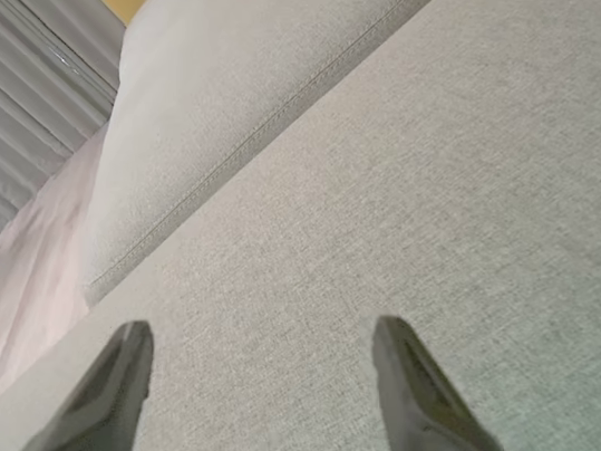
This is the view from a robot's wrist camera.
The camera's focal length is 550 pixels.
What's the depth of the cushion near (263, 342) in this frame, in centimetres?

Around 23.0 centimetres.

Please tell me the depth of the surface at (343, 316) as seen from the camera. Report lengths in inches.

Around 8.3 inches.

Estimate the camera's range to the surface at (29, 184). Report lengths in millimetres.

Around 3730 millimetres.

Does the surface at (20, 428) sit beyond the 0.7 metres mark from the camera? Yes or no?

No.

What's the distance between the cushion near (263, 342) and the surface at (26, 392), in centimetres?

Around 26.1 centimetres.

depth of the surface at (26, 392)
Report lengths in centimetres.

Around 38.9 centimetres.

